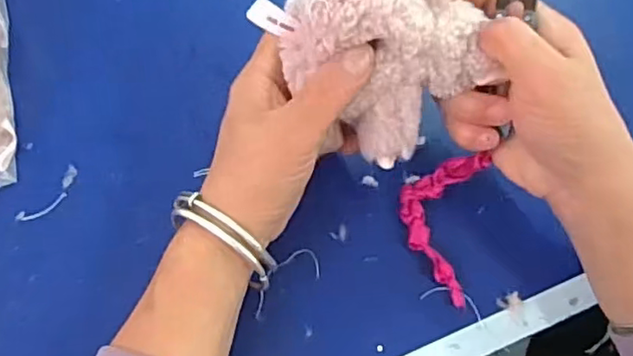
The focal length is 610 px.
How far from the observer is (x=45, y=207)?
1.265 feet

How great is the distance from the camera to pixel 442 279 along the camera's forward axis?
1.208ft

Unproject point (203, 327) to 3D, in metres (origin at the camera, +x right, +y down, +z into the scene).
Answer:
(-0.056, 0.075, 0.307)

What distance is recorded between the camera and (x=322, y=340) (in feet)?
1.175

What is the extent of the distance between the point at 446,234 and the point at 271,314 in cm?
11.9

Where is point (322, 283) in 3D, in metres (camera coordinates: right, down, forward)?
(0.004, 0.064, 0.370)

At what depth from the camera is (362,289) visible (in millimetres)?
368

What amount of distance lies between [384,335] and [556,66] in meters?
0.177

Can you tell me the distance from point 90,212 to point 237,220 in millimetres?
120

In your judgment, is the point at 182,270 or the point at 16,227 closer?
the point at 182,270

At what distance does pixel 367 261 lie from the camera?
374mm

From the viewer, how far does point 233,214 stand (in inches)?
12.45

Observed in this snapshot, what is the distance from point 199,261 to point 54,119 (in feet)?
0.569

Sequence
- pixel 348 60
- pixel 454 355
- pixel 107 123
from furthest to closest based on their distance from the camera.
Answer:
pixel 107 123 > pixel 454 355 > pixel 348 60

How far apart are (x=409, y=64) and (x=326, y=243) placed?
0.128m

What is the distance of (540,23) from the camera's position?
323mm

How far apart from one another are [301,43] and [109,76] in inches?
7.13

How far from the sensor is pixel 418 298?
366mm

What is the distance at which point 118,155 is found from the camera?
0.400m

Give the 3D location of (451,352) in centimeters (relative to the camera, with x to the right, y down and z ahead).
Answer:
(7.9, 10.2, 35.6)

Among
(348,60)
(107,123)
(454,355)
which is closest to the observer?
(348,60)

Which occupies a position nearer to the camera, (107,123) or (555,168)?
(555,168)

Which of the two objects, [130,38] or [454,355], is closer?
[454,355]
